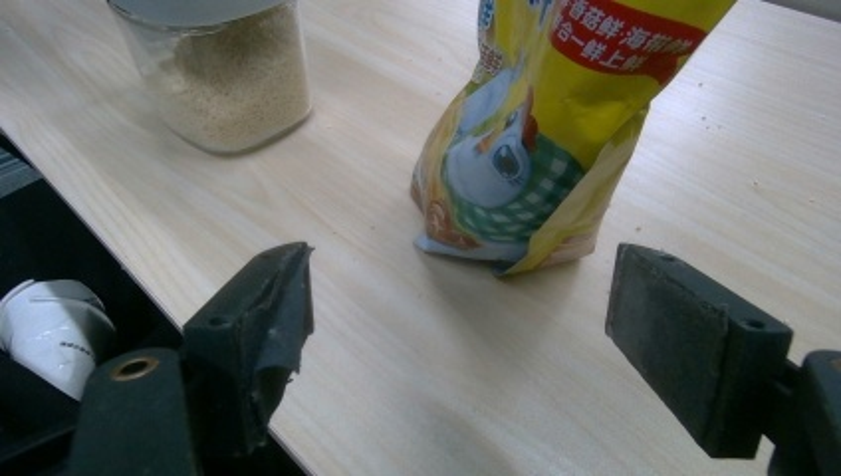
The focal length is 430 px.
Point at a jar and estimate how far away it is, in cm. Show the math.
Pixel: (223, 80)
Edges: (141, 77), (306, 77)
Size in pixels = 306 - 141 = 165 px
True size ≈ 8.0 cm
Depth = focal length · true size / size in pixels = 430 · 8.0 / 165 = 20.8 cm
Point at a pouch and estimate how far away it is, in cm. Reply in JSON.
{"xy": [540, 127], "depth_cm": 10.2}
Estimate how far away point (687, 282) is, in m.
0.080
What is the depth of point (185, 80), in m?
0.200
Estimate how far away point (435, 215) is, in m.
0.171
